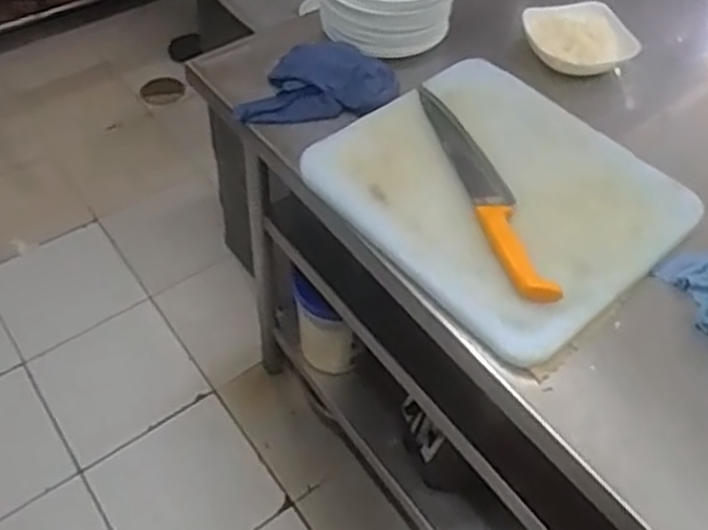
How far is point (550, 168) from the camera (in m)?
0.955
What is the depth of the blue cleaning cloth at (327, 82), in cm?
112.1
